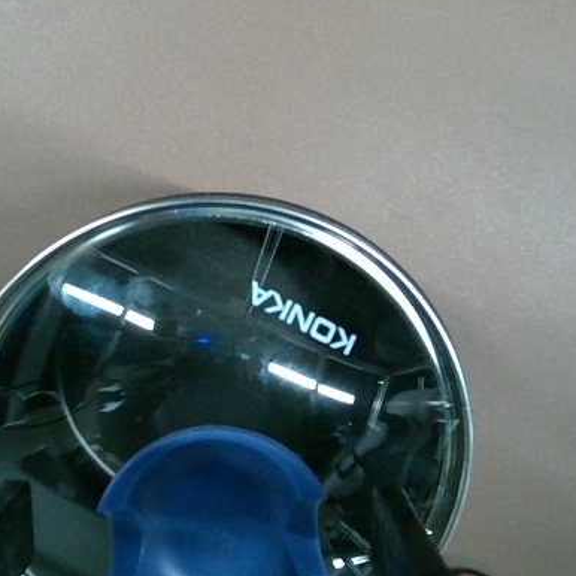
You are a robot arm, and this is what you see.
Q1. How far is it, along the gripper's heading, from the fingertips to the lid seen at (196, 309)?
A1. About 0.037 meters.

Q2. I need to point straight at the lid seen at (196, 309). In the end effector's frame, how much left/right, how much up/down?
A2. 0.004 meters to the left / 0.056 meters up.

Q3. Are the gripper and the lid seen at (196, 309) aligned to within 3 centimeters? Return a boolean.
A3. False

